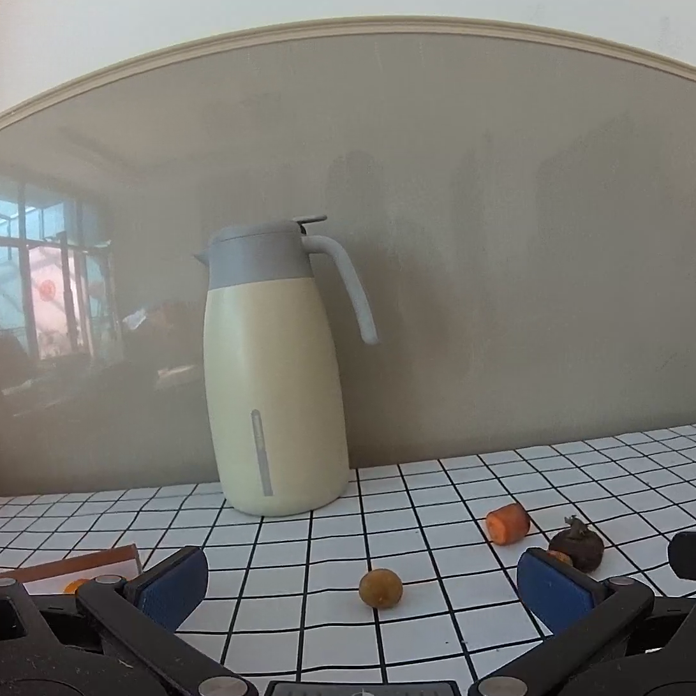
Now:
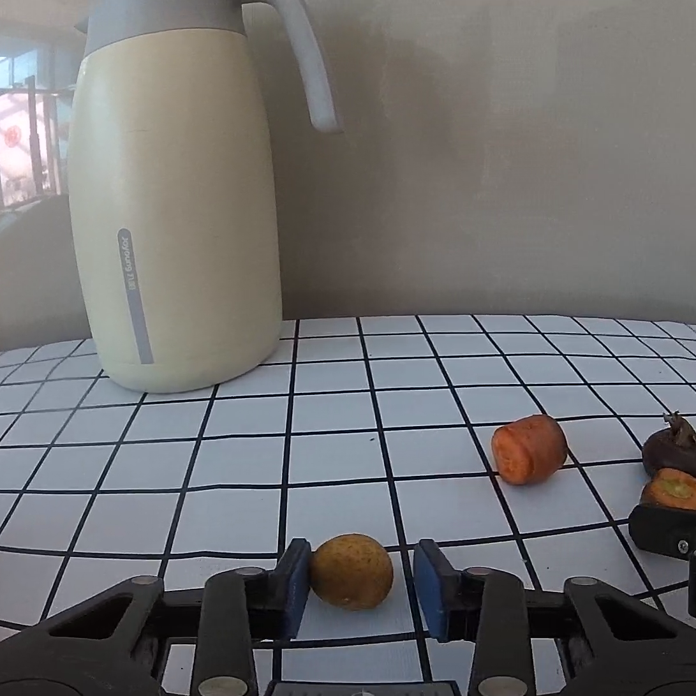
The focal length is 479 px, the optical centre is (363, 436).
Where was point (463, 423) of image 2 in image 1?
[471, 519]
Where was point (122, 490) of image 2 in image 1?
[265, 567]
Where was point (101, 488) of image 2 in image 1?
[251, 567]
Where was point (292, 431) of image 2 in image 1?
[367, 532]
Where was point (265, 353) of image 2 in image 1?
[339, 490]
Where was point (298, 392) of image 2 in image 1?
[366, 511]
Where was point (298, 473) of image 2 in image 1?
[374, 551]
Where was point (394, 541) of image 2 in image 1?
[434, 577]
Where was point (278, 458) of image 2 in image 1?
[362, 545]
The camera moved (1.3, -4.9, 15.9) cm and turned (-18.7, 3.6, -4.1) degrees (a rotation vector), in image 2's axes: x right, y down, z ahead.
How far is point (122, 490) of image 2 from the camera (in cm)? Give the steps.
Same point in image 1: (265, 567)
Lens distortion: too large to triangulate
Depth ~ 20.6 cm
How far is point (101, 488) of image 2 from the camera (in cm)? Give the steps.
Same point in image 1: (251, 567)
Lens distortion: too large to triangulate
Depth ~ 20.7 cm
